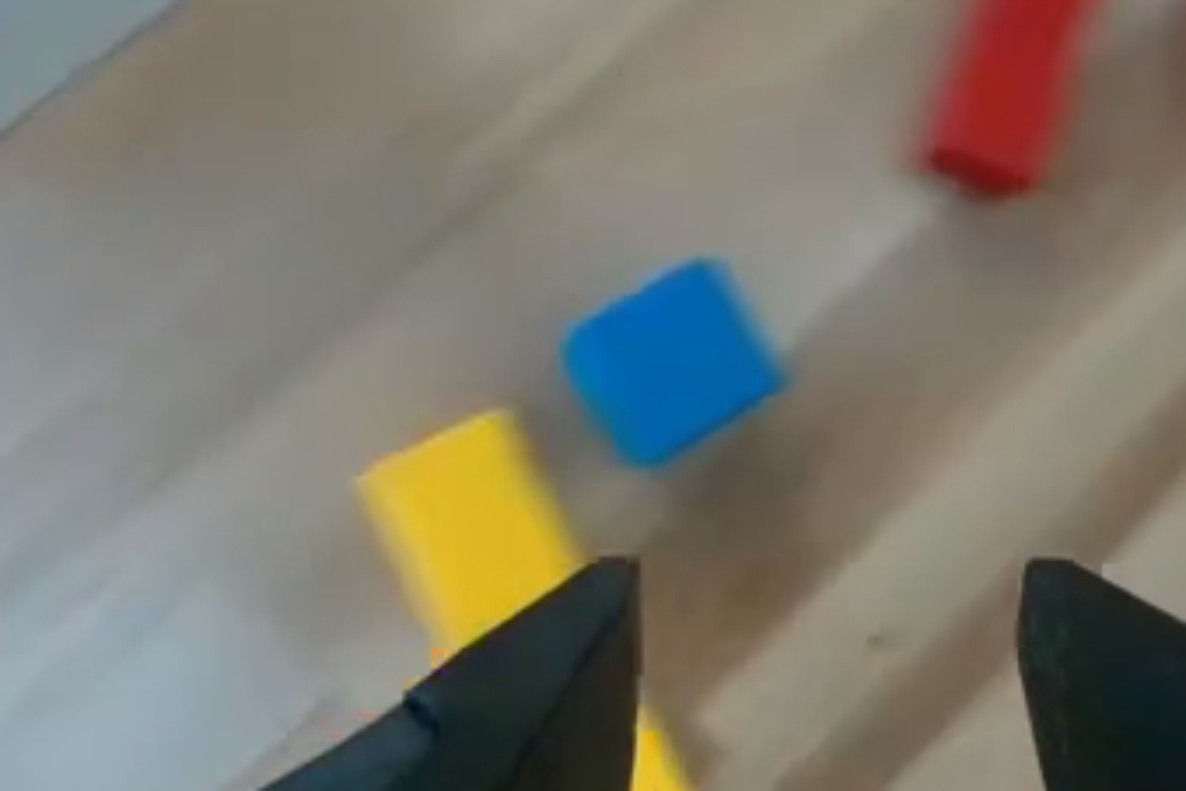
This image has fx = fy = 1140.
1. Which side of the yellow block at pixel [463, 509] needs a block so the small blue cube at pixel [673, 369] can't slide sideways into it, left or right, from the camera's view?
[A] left [B] right
[B] right
2. Which side edge of the image does the small blue cube at pixel [673, 369] manage to be nearer to than the yellow block at pixel [463, 509], right or left?
[A] right [B] left
[A] right
3. Using top-left origin pixel coordinates, which of the yellow block at pixel [463, 509] or the small blue cube at pixel [673, 369] has the minimum vertical coordinate?
[A] the yellow block [B] the small blue cube
[B] the small blue cube
